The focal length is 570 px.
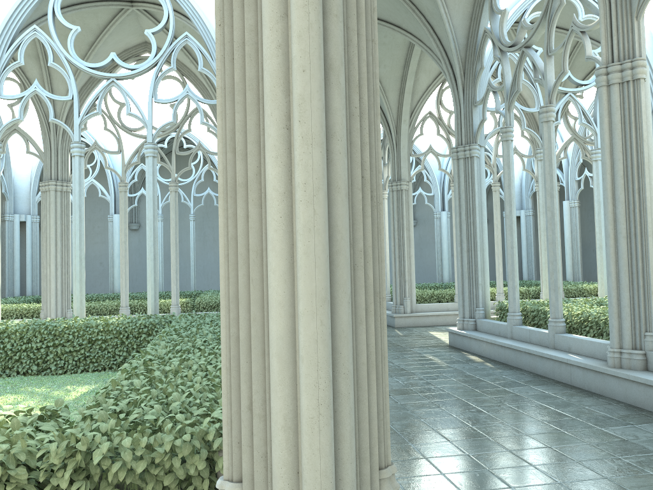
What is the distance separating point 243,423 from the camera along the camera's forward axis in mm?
2238

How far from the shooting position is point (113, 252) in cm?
2252

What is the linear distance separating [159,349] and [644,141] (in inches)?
234

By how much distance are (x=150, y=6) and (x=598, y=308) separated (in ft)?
35.6

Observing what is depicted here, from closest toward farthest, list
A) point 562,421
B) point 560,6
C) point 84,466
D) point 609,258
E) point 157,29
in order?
point 84,466 < point 562,421 < point 609,258 < point 560,6 < point 157,29

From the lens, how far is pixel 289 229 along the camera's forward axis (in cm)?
217

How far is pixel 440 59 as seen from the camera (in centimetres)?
1164

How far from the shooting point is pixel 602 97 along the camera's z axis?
276 inches

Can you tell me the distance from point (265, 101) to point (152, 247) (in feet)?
28.5

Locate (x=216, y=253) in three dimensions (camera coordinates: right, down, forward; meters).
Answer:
(-5.36, 0.42, 27.57)

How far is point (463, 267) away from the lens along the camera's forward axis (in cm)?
1139

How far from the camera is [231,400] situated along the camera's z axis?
7.51 feet

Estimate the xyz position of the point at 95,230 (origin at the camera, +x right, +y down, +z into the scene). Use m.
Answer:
(-10.89, -0.68, 26.65)

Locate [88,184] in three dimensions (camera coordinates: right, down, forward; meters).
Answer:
(-9.57, -2.42, 22.71)

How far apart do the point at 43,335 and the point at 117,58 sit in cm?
512

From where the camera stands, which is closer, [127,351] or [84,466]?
[84,466]

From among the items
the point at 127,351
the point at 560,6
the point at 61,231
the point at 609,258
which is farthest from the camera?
the point at 61,231

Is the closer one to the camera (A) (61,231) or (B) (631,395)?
(B) (631,395)

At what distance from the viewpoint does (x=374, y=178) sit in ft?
7.95

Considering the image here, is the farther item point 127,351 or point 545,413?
point 127,351

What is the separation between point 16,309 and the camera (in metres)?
14.6

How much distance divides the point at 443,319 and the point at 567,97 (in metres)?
6.70

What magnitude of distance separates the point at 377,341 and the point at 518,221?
2523cm
